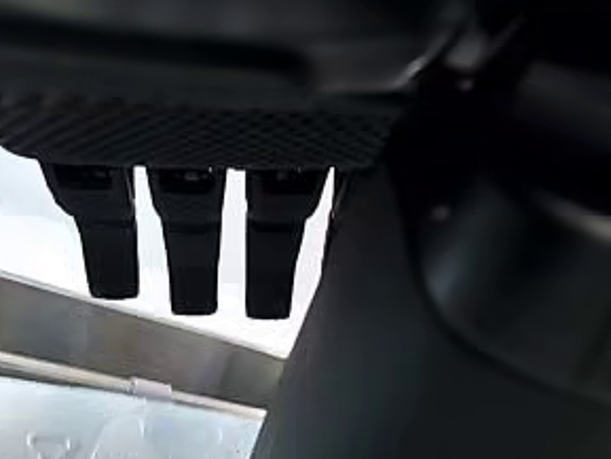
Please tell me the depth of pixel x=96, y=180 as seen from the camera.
13.3 cm
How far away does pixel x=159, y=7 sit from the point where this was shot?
4.8 cm
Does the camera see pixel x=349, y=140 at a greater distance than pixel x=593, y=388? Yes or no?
yes
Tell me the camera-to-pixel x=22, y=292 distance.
33.3 cm
